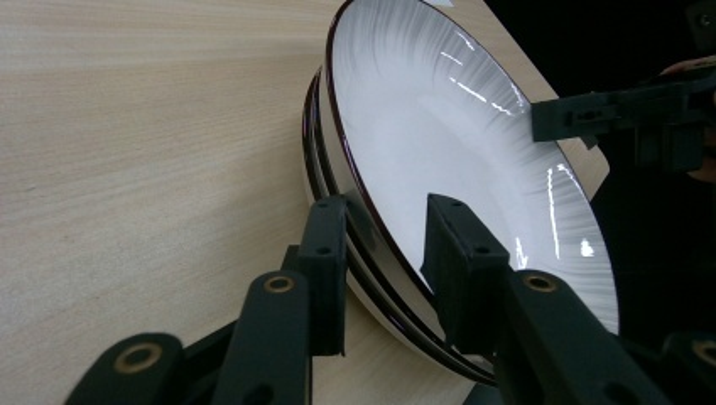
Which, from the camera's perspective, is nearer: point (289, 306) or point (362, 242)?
point (289, 306)

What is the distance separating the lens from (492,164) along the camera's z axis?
0.217 meters

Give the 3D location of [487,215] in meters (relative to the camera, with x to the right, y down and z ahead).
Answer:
(0.073, 0.007, 0.208)

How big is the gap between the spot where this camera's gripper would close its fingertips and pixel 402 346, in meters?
0.068

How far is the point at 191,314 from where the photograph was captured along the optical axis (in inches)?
4.60

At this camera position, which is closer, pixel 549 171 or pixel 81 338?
pixel 81 338

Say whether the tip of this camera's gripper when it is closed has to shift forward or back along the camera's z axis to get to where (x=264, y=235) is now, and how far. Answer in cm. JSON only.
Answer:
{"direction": "forward", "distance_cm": 3.1}

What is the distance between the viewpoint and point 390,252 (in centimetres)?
9.1

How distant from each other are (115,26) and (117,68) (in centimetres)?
2.3

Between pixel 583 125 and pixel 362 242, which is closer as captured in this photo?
pixel 362 242

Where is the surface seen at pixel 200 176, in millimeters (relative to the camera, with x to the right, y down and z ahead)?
(-61, -10, 141)

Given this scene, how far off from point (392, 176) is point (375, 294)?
7.5 centimetres

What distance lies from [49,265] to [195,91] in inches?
3.43

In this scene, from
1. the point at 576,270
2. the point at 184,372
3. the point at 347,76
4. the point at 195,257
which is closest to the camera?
the point at 184,372

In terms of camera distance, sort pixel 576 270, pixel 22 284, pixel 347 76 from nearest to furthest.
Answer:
pixel 22 284, pixel 347 76, pixel 576 270

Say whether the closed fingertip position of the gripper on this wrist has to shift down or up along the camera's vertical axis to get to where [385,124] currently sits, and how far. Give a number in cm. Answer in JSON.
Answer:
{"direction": "up", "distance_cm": 4.5}

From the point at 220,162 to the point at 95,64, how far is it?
0.058m

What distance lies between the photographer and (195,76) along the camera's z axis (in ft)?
0.529

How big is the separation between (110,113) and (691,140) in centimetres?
29.2

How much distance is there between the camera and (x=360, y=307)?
153 mm

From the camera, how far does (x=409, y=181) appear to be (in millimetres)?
178

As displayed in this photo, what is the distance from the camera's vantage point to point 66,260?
0.105 metres

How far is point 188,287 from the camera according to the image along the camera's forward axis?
120 millimetres

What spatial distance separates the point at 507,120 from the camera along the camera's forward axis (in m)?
0.220

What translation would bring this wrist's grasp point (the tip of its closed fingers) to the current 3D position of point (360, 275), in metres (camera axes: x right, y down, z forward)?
(-0.009, 0.014, -0.007)

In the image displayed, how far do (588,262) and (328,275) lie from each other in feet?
0.653

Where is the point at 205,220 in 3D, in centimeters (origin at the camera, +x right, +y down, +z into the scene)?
(-5.6, 0.6, 13.4)
